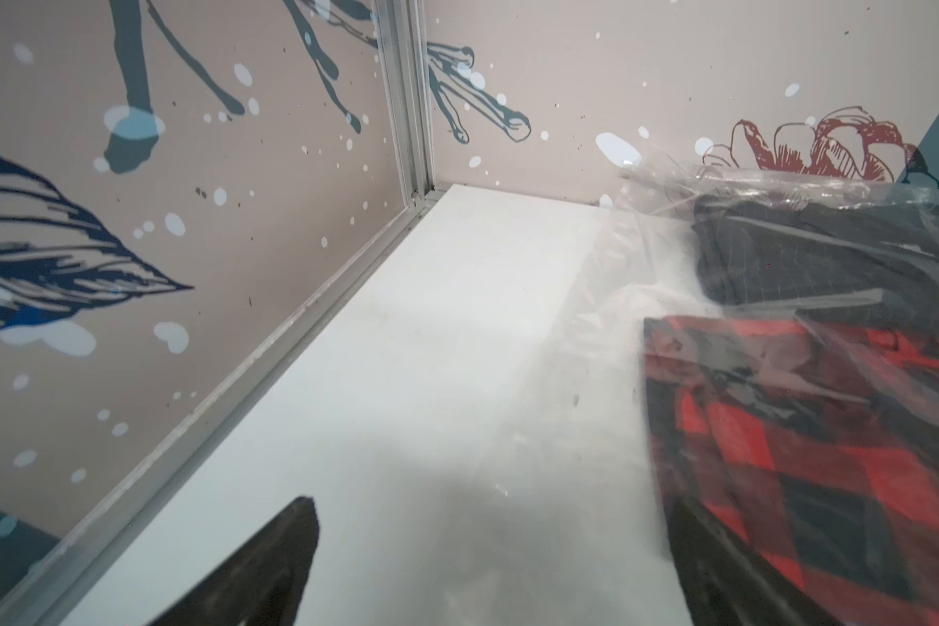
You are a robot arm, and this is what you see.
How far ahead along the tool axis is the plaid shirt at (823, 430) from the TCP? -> Around 84mm to go.
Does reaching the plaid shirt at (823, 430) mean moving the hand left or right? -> Confirmed: right.
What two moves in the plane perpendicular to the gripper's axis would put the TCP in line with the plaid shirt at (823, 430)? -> It's 186mm right and 57mm down in the gripper's frame.
